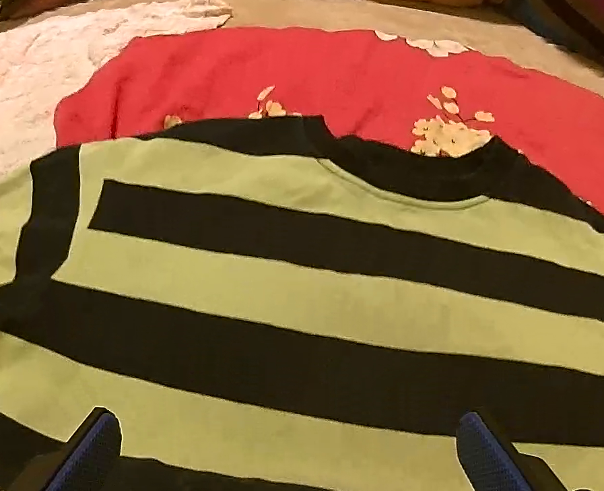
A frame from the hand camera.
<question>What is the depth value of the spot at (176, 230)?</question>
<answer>Looks like 23.6 cm.</answer>
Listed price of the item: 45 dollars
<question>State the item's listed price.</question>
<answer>45 dollars</answer>
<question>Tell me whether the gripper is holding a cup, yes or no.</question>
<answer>No, the gripper isn't holding a cup.</answer>
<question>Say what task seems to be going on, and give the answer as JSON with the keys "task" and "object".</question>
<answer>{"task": "handling a laid-out piece of clothing, possibly to fold it", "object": "striped top"}</answer>
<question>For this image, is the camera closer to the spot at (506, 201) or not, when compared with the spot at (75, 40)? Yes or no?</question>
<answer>yes</answer>
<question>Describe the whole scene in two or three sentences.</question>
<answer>A striped top in light green and black lies spread out with its neckline pointing away from the camera. Beneath and behind it is a red fabric with pale yellow flowers, next to a cream textured cloth on a tan surface. Two dark gripper fingers with bluish inner sides show at the bottom edge.</answer>
